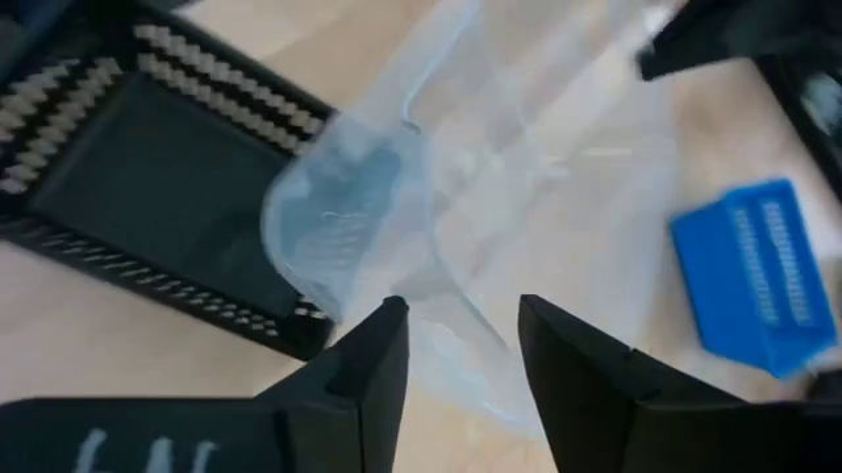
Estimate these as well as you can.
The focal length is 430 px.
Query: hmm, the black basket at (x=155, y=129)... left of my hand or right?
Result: Left
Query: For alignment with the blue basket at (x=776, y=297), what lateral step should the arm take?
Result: Right 32.0 centimetres
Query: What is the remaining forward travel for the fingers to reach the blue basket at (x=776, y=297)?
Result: 25.5 centimetres
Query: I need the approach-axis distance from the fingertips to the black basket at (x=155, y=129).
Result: 12.6 centimetres
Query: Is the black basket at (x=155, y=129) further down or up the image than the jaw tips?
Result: Up
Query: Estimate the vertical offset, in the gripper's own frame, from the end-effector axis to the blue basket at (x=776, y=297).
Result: Down 13.4 centimetres
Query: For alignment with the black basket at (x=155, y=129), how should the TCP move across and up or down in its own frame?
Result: Left 14.7 centimetres and up 3.2 centimetres
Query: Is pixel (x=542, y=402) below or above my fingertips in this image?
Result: Below
